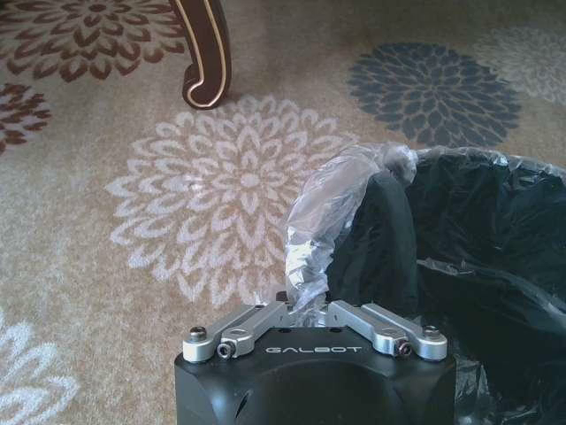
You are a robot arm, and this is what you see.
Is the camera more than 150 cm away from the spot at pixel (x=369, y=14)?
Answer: No.
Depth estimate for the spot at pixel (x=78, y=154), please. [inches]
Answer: About 23.8 in.
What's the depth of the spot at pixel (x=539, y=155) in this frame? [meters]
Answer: 0.673 m.
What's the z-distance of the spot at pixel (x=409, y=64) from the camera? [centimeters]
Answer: Around 82.0 cm.
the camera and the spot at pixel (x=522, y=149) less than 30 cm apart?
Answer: No.
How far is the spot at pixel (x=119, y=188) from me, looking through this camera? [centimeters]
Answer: It's about 57.0 cm away.
